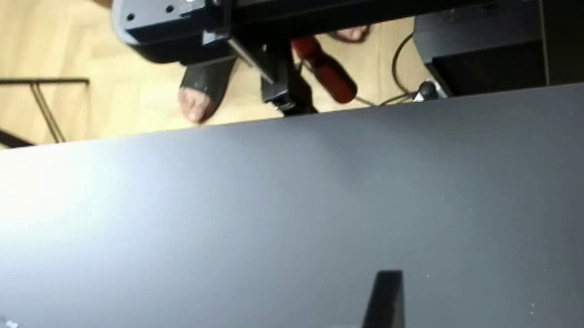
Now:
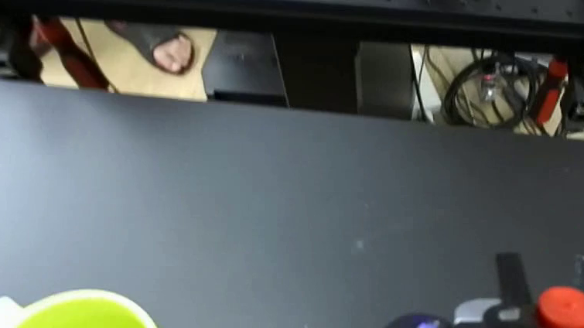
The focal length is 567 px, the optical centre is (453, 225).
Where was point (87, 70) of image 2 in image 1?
[340, 78]
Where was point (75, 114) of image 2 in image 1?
[365, 142]
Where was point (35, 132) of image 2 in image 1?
[338, 168]
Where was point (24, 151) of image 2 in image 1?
[334, 192]
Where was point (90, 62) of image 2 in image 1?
[341, 68]
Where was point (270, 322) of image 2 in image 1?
out of view
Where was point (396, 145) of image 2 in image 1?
out of view
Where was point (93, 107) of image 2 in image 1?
[386, 125]
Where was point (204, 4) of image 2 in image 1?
out of view
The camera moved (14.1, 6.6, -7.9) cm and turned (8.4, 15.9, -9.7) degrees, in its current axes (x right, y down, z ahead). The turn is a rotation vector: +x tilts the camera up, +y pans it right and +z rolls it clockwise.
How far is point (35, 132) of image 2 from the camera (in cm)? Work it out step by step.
In image 1: (338, 168)
Lens distortion: small
Without the rotation = (338, 168) rotated by (-8.4, -15.9, 9.7) degrees = (167, 215)
Parallax in x = 167 - 35 = 132 px
Pixels from centre = 167 - 453 = -286 px
Depth = (focal length * move right - pixels from centre * move ahead) / parallax = (567 * 14.1 - (-286) * (-7.9)) / 132 = (7994.7 - 2259.4) / 132 = 5735.3 / 132 = 43.4 cm
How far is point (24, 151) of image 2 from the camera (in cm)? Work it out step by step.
In image 1: (334, 192)
Lens distortion: small
Without the rotation = (334, 192) rotated by (-8.4, -15.9, 9.7) degrees = (156, 240)
Parallax in x = 156 - 24 = 132 px
Pixels from centre = 156 - 453 = -297 px
Depth = (focal length * move right - pixels from centre * move ahead) / parallax = (567 * 14.1 - (-297) * (-7.9)) / 132 = (7994.7 - 2346.3) / 132 = 5648.4 / 132 = 42.8 cm
